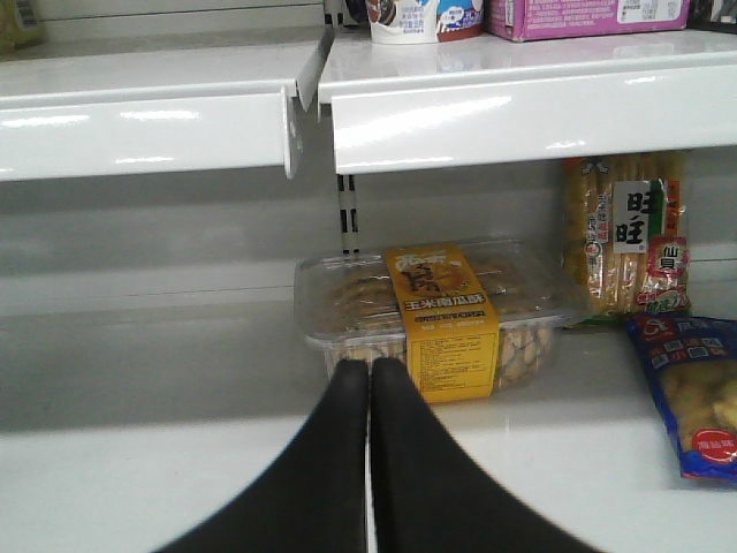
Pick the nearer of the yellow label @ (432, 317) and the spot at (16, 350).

yellow label @ (432, 317)

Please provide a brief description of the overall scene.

The photo shows white shelves holding a few packaged food items. A clear plastic container with a yellow label sits on the lower shelf, with two bagged products to its right, while a pink box and a round container are partly visible on the shelf above. A dark gripper extends into view from the bottom edge.

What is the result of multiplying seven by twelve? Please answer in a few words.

It is eighty-four

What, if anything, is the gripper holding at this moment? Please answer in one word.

Nothing

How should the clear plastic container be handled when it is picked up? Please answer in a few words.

Gently, keeping it level

